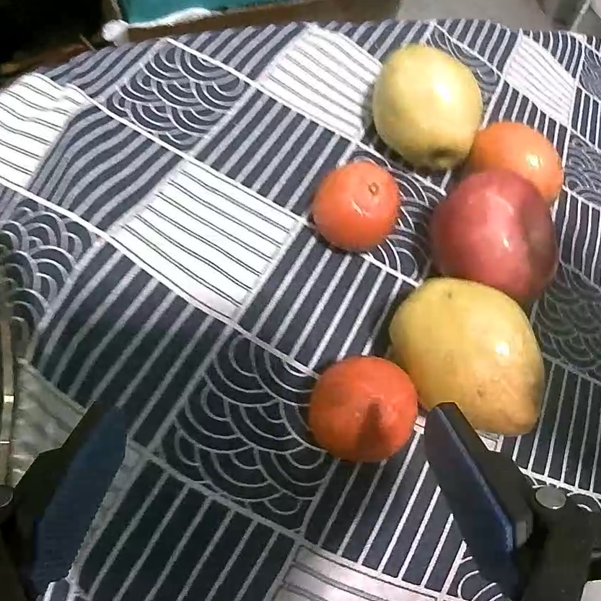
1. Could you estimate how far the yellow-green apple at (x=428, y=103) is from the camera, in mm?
The range from the camera to the yellow-green apple at (x=428, y=103) is 223 mm.
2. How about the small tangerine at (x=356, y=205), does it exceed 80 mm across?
Nope
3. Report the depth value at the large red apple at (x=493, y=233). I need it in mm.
The camera sees the large red apple at (x=493, y=233) at a depth of 184 mm.
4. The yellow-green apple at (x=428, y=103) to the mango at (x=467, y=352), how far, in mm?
The yellow-green apple at (x=428, y=103) and the mango at (x=467, y=352) are 143 mm apart.
